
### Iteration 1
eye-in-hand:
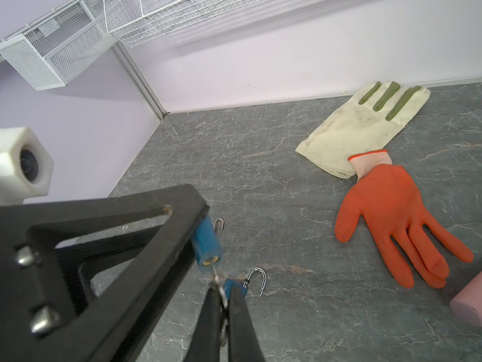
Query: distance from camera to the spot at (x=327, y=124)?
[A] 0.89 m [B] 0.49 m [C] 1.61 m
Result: [B]
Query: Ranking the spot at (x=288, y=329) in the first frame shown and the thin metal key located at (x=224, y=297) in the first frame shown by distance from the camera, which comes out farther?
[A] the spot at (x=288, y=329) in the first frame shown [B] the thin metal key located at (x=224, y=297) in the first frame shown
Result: [A]
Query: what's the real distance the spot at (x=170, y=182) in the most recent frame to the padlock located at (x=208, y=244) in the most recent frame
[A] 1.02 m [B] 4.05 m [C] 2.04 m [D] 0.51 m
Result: [D]

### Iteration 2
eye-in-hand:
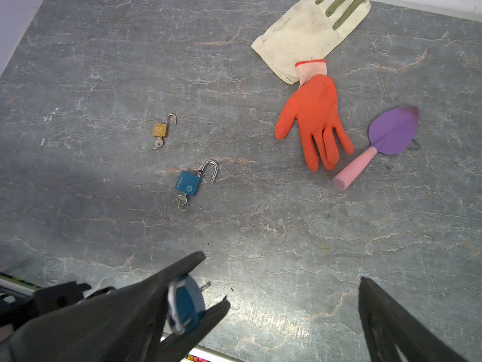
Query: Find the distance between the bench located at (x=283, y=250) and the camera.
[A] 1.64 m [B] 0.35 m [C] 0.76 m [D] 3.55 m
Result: [B]
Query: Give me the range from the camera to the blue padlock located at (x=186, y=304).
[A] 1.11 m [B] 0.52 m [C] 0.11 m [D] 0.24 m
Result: [C]
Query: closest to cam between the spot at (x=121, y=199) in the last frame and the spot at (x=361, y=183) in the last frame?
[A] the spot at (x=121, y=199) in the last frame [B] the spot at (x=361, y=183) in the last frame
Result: [B]
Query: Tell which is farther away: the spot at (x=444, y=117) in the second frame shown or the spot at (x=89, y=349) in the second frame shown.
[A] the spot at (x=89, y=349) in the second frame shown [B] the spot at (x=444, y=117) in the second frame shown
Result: [B]
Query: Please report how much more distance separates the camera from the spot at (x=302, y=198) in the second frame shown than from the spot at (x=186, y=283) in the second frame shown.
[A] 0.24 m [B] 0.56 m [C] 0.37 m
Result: [A]
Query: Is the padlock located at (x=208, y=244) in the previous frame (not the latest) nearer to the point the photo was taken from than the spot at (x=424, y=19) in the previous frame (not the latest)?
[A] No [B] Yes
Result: [B]
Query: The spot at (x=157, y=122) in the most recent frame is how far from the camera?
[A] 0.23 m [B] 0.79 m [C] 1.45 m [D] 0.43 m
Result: [D]
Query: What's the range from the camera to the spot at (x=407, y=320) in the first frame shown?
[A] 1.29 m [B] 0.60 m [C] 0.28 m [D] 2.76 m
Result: [C]
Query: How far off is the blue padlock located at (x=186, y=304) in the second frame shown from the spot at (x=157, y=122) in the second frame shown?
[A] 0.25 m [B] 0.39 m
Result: [B]
